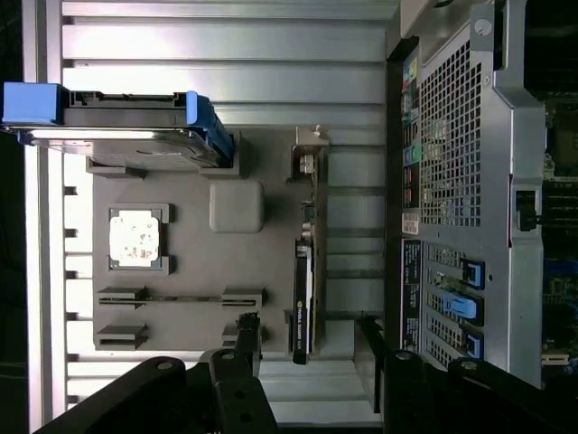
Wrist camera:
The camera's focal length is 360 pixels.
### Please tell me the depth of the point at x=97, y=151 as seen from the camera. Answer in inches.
Estimated at 8.6 in.

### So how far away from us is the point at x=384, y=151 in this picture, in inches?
I'd say 12.8 in.

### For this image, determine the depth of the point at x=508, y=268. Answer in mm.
I'd estimate 172 mm.

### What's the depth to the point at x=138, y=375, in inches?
3.6 in or so.

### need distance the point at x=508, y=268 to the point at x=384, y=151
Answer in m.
Close to 0.178 m.

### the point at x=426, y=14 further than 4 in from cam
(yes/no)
yes

